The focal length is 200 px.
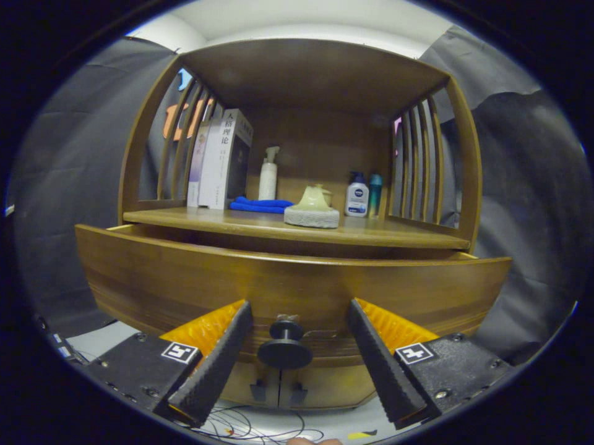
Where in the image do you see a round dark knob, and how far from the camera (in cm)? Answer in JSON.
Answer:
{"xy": [284, 346], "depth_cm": 10.0}

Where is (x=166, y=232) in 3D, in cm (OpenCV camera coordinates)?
(-17.6, 1.5, 22.7)

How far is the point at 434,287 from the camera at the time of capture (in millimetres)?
140

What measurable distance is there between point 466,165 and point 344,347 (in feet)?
1.104

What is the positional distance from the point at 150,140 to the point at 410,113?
1270mm

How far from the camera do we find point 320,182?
1.877 ft

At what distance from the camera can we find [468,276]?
0.455ft

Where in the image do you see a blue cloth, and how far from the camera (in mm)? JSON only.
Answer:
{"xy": [260, 205], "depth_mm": 419}

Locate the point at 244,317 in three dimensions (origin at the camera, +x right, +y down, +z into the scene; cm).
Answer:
(-3.7, 7.6, 12.1)

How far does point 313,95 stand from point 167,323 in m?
0.632

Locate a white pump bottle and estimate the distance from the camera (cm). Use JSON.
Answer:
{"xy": [268, 173], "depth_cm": 51.5}

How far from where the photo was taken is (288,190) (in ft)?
1.880

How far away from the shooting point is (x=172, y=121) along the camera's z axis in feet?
0.972

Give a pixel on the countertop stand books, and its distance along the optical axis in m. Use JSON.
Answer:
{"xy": [221, 160], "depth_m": 0.401}

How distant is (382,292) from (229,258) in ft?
0.399

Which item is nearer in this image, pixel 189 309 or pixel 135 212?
pixel 189 309

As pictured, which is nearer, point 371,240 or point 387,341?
point 387,341

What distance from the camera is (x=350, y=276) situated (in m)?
0.138

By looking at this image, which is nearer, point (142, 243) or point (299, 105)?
point (142, 243)

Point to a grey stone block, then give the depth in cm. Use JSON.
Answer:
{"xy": [311, 217], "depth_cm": 23.7}

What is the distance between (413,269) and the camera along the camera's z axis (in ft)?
0.451

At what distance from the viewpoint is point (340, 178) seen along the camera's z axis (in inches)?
22.46
